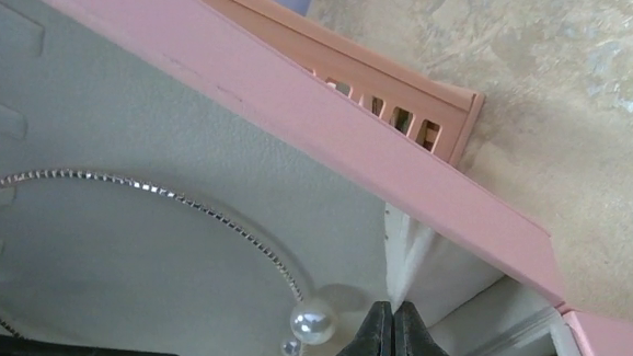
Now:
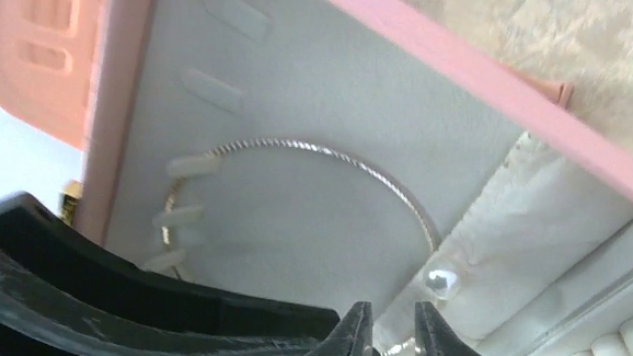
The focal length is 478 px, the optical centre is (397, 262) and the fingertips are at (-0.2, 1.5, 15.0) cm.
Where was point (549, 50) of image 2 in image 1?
[465, 55]
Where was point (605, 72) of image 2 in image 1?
[516, 86]
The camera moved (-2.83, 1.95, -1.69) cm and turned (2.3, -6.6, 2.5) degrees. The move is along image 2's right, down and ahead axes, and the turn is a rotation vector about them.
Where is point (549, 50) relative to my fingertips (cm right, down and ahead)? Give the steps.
Same point in image 1: (465, 55)
Lens distortion: small
Corrected for the turn = (465, 55) rotated by (-2.3, 6.6, -2.5) degrees = (512, 69)
Parallax in x = 512 - 549 = -37 px
Pixels from centre = 512 - 397 = 115 px
Depth = (focal length * move right - pixels from centre * move ahead) / parallax = (478 * (-2.83) - 115 * (-1.69)) / (-37) = (-1352.74 - (-194.35)) / (-37) = -1158.39 / (-37) = 31.3 cm
Right of the camera = (x - centre x) * depth / focal length = (549 - 397) * 31.3 / 478 = 10.0 cm
Down from the camera = (y - centre y) * depth / focal length = (50 - 262) * 31.3 / 478 = -13.9 cm
From the fingertips = (right, down, depth) - fingertips = (10.0, -13.9, 31.3) - (-0.2, 1.5, 15.0) = (10.2, -15.4, 16.3) cm
Would closing now pinch that exact spot? no
